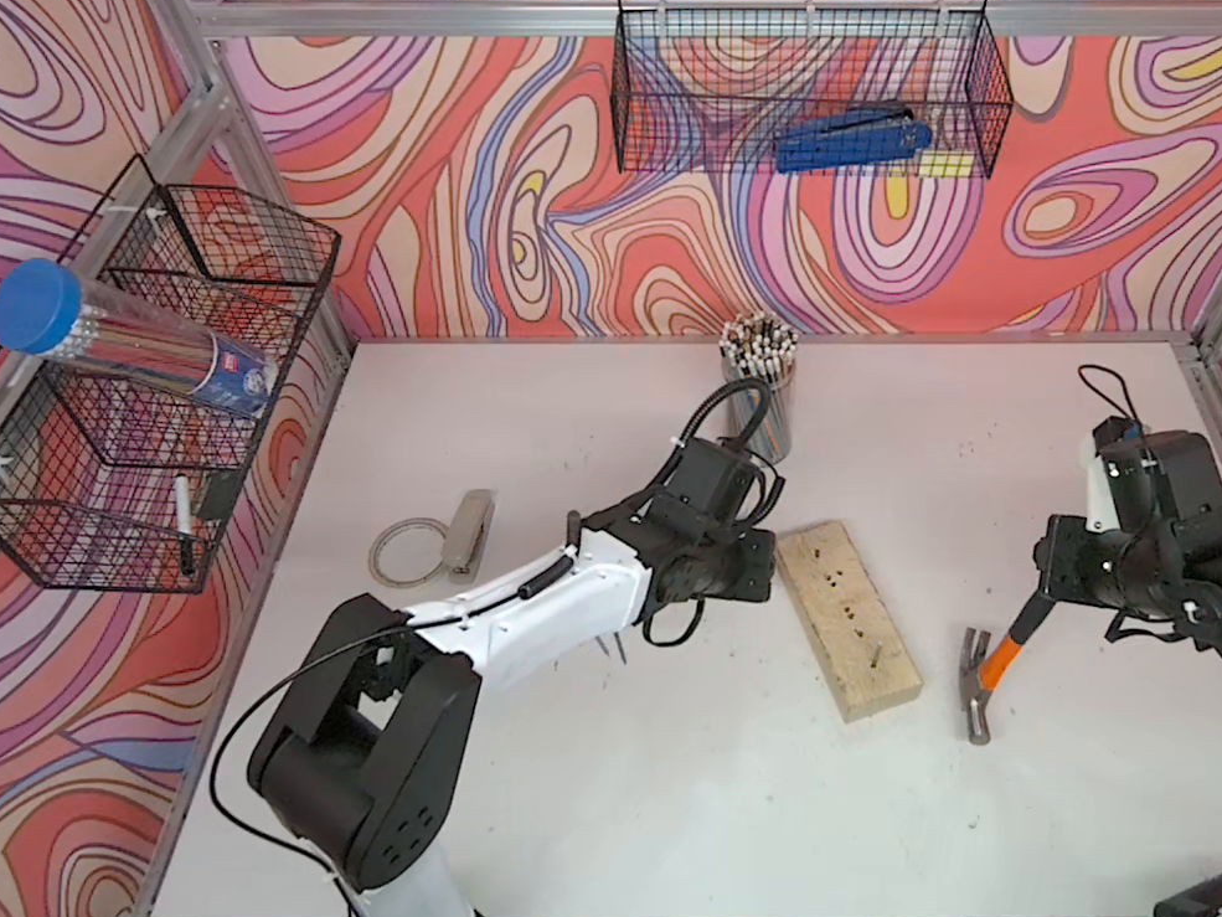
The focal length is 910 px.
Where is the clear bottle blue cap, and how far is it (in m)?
(41, 305), 0.630 m
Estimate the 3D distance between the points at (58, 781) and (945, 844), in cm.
75.9
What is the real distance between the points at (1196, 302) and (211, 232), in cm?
121.7
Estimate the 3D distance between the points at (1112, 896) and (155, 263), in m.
1.029
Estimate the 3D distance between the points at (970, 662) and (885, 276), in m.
0.525
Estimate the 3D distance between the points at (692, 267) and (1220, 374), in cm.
74.3
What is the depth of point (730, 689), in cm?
93.0
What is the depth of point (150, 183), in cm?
82.2
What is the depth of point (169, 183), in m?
0.836
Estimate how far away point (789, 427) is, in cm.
111.1
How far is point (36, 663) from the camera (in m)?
0.729
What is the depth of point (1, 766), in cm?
68.9
